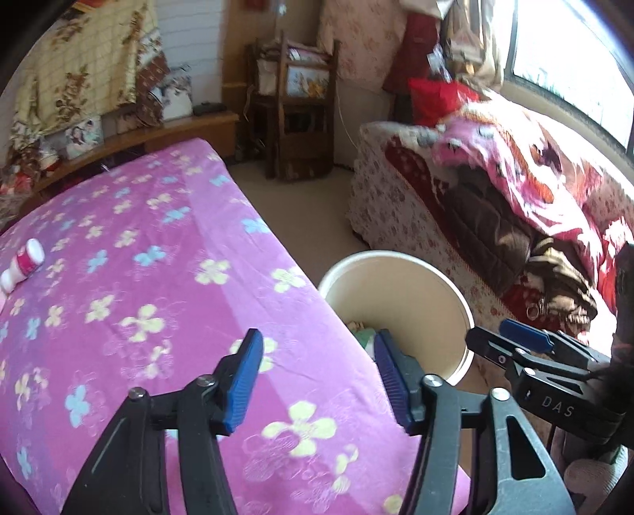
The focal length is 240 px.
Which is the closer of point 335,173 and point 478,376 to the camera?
point 478,376

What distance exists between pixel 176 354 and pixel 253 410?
3.20 inches

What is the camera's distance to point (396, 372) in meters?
0.083

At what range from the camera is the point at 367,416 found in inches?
6.32

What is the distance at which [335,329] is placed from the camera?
21.6cm

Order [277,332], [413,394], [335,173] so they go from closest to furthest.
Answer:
[413,394]
[277,332]
[335,173]

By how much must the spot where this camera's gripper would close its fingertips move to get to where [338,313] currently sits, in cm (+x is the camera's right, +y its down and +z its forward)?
(4.4, 4.9, 35.8)

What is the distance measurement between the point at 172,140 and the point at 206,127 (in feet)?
0.647

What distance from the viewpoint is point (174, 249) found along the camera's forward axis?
0.261m

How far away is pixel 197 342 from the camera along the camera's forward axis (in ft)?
0.612

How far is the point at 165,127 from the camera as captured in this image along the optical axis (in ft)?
3.141

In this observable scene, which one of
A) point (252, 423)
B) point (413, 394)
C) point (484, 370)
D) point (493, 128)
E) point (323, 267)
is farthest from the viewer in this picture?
point (323, 267)

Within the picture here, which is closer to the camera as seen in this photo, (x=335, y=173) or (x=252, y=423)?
(x=252, y=423)

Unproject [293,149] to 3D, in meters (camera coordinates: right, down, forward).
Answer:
(-0.127, -0.674, 1.221)

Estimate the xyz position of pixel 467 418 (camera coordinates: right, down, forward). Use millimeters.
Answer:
(52, 50, 60)

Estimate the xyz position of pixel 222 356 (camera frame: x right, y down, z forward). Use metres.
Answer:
(-0.078, 0.070, 0.182)

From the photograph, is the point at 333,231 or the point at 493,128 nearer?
the point at 493,128

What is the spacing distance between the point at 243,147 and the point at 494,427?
1.798 m

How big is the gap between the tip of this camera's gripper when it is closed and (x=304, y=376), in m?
0.070

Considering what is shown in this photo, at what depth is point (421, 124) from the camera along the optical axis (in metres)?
0.760

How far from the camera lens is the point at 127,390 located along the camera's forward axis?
0.458 ft

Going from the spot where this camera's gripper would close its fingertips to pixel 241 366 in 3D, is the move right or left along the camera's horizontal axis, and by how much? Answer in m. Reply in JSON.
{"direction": "left", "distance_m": 0.029}

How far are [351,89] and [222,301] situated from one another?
5.058 ft

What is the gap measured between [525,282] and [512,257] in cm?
7.1

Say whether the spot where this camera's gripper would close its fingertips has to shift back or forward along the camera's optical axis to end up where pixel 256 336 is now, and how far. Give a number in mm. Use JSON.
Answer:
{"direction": "back", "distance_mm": 21}

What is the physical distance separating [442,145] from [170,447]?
0.706 metres

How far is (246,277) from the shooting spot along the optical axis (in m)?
0.245
